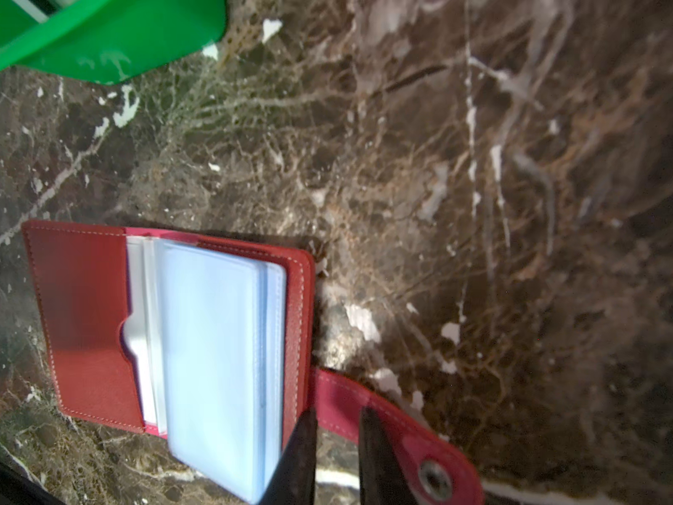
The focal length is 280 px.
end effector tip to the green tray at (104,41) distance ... 142 mm.
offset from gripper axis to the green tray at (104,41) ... Left by 76 mm, up by 107 mm.
